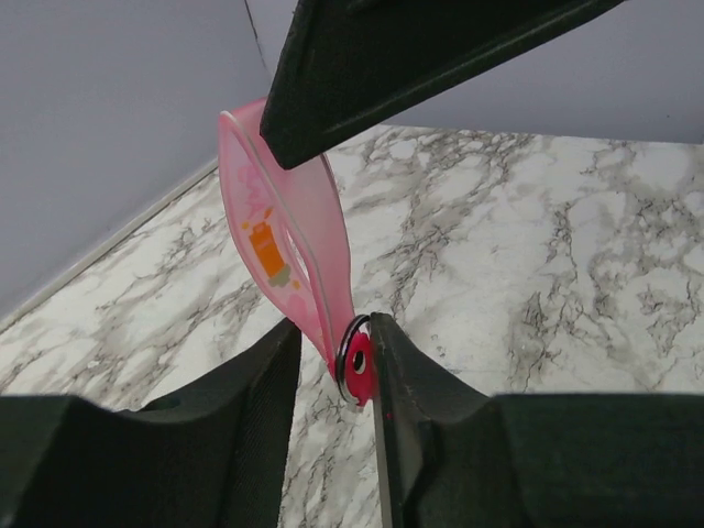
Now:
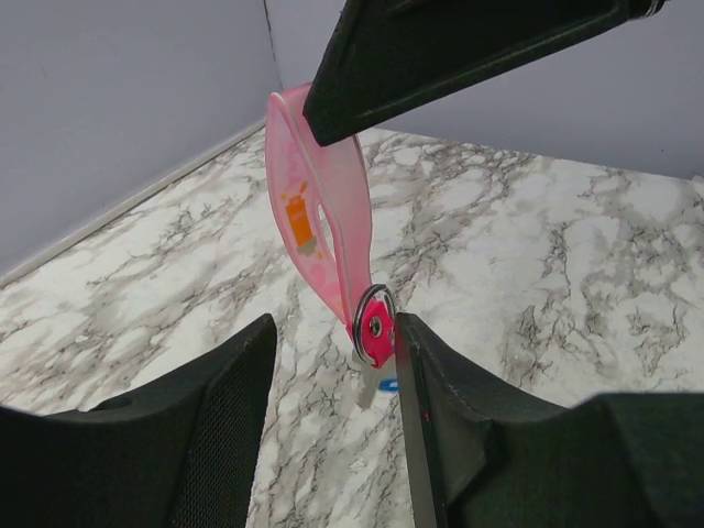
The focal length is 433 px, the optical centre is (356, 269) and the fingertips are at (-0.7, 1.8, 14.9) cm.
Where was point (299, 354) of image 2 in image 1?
[304, 363]
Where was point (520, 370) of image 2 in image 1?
[528, 360]
